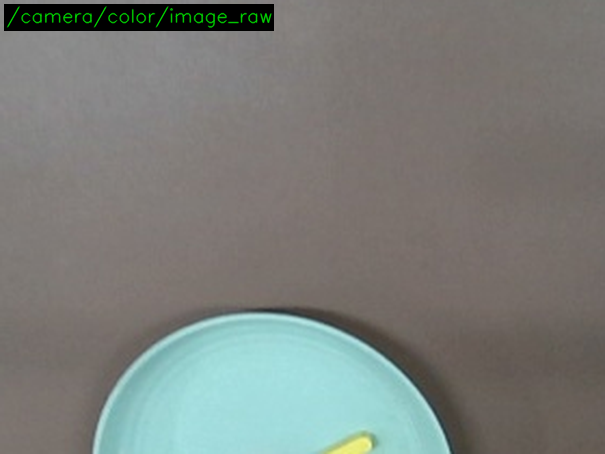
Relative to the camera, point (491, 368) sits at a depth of 44 centimetres.
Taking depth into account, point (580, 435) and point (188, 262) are 23 centimetres apart.
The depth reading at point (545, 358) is 43 centimetres.
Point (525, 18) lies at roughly 41 centimetres from the camera.
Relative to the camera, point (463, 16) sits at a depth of 41 centimetres.
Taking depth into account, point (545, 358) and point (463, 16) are 18 centimetres apart.
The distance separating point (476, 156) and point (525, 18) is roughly 7 centimetres.
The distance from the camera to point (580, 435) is 44 centimetres.
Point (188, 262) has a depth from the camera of 45 centimetres.
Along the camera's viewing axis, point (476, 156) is 42 centimetres out.
